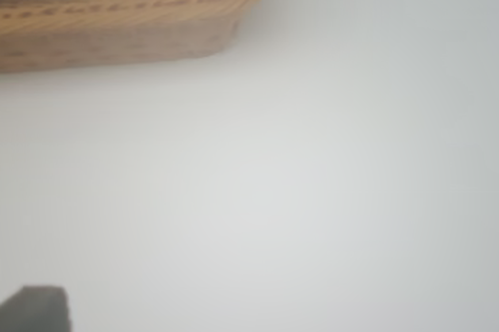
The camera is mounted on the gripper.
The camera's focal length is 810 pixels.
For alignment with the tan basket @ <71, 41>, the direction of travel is left.
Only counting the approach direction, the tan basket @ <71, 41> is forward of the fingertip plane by 16 in.
